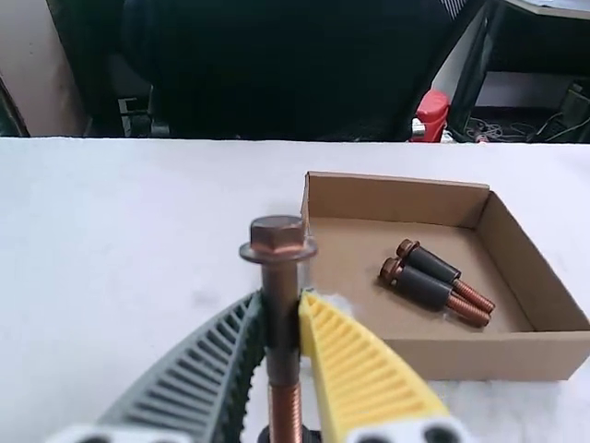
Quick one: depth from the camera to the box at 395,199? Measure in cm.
Depth: 33.5cm.
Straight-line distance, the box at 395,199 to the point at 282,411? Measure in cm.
Estimated: 24.1cm.
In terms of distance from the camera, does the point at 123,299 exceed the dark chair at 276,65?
No.
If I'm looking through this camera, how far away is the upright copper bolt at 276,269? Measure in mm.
Estimated at 111mm.
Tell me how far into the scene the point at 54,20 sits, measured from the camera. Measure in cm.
The depth is 102.9cm.
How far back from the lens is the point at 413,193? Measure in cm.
Its depth is about 33.2cm.
